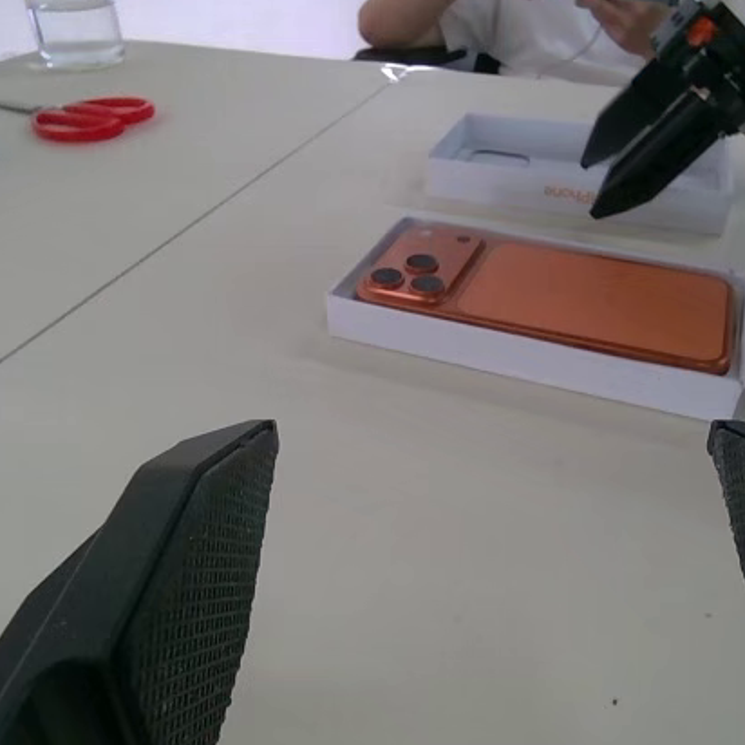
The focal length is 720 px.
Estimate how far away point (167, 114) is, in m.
0.58
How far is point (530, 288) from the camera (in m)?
0.32
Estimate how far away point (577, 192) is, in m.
0.42
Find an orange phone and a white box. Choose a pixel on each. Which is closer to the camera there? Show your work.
Orange phone: pixel (635, 310), depth ≈ 30.6 cm
White box: pixel (678, 391), depth ≈ 27.6 cm
Comparison: 27.6 < 30.6
Answer: white box
